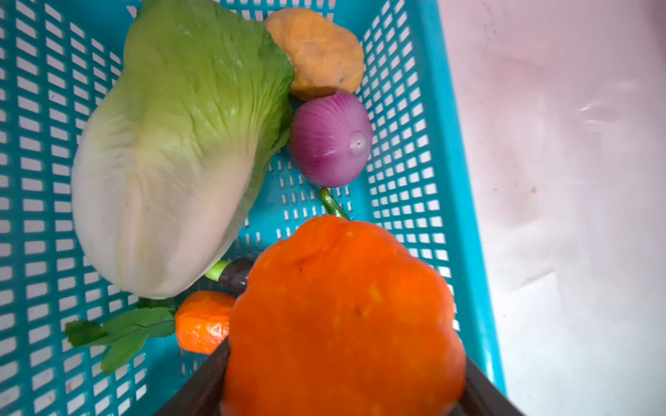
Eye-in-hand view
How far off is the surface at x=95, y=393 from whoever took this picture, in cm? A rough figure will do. 14 centimeters.
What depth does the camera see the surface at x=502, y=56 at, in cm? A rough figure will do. 30 centimeters.
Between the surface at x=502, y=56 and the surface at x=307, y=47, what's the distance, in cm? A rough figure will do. 27 centimeters.
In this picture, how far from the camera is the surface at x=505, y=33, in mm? 302 millimeters.
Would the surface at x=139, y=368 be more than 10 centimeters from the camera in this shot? Yes.
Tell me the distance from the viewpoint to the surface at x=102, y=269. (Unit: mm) 131 millimeters.
